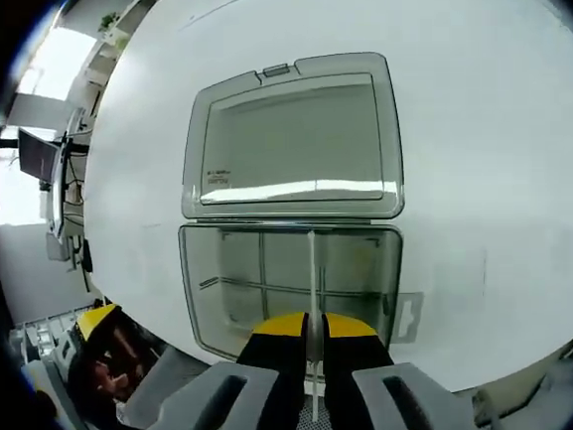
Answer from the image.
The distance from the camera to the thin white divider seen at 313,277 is 6.3 inches.
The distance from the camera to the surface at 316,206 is 5.2 inches.
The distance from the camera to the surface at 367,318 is 5.8 inches.
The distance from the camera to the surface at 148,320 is 10.6 inches.
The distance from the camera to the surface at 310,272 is 6.5 inches.
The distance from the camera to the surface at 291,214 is 5.3 inches.
